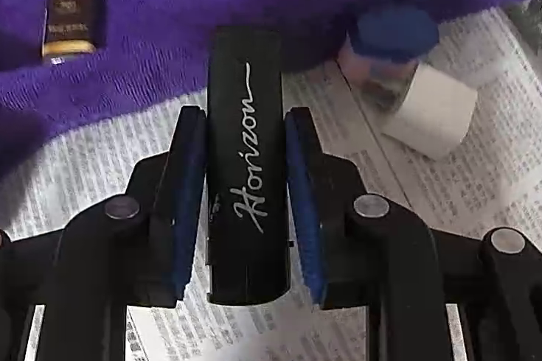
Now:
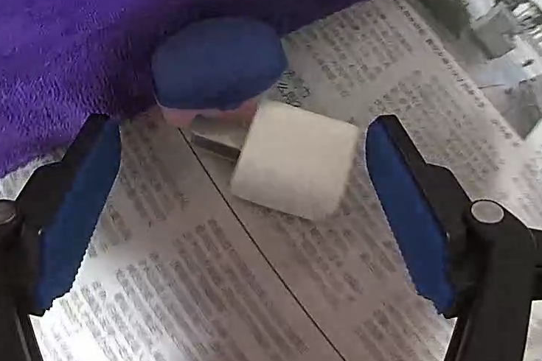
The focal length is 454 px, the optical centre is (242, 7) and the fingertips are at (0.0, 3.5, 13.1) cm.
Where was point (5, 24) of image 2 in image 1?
out of view
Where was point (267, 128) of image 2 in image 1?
[424, 81]
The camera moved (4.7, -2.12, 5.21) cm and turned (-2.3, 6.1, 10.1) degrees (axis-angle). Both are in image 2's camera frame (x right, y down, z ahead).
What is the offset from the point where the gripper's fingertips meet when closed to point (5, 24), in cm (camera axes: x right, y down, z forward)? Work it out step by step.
Same point in image 1: out of view, so can't triangulate
Depth by eye ≈ 14.7 cm
Right of the camera ≈ -8.5 cm
Down from the camera ≈ 0.6 cm
Offset = (right, down, depth) - fingertips = (-8.5, 0.6, 14.7) - (0.0, 3.5, 13.1) = (-8.5, -2.9, 1.6) cm
Would closing now pinch that exact spot? no
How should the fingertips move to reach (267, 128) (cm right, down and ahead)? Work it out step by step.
Same point in image 1: (424, 81)
Lens distortion: too large to triangulate
Depth by eye ≈ 11.2 cm
Right of the camera = (x - centre x) × depth / focal length = (267 - 242) × 11.2 / 454 = 0.6 cm
Down from the camera = (y - centre y) × depth / focal length = (128 - 7) × 11.2 / 454 = 3.0 cm
Offset = (right, down, depth) - fingertips = (0.6, 3.0, 11.2) - (0.0, 3.5, 13.1) = (0.6, -0.5, -1.9) cm
Would closing now pinch that exact spot? yes
